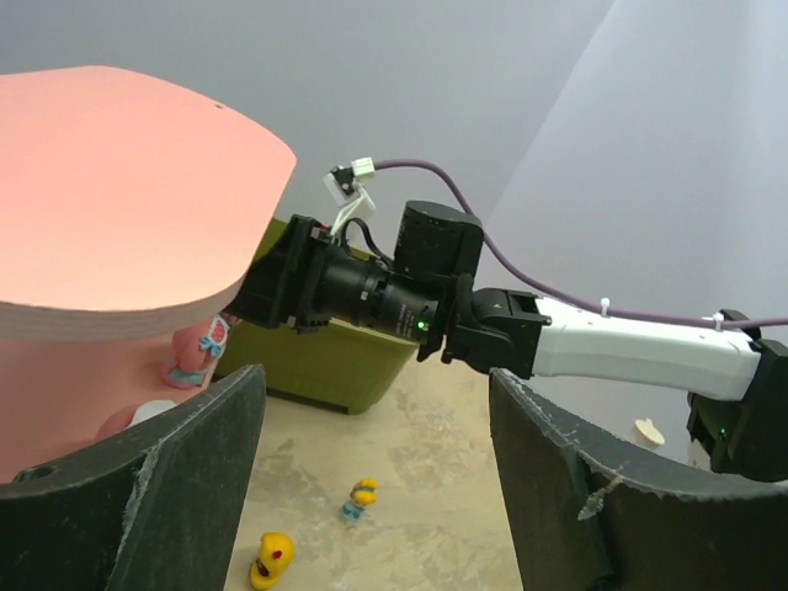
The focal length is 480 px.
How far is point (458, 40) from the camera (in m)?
0.857
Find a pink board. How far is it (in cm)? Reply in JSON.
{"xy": [140, 187], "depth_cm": 25.6}
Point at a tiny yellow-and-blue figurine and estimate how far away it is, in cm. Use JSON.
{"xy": [362, 495], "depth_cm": 56.7}
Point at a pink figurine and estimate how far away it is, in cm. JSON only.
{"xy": [201, 344], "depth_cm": 35.2}
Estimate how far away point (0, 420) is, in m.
0.288
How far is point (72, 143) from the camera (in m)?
0.260
